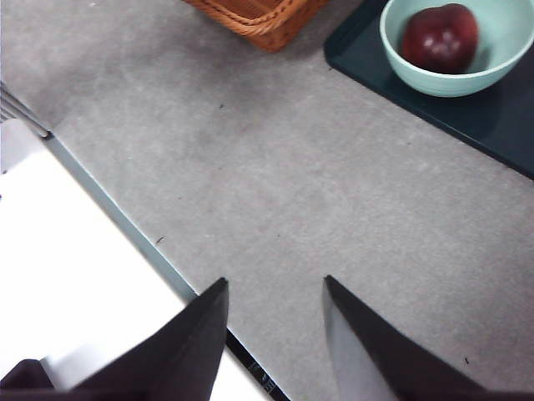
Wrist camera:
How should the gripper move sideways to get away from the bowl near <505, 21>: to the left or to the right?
left
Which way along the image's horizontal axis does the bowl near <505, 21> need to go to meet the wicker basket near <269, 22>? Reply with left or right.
left
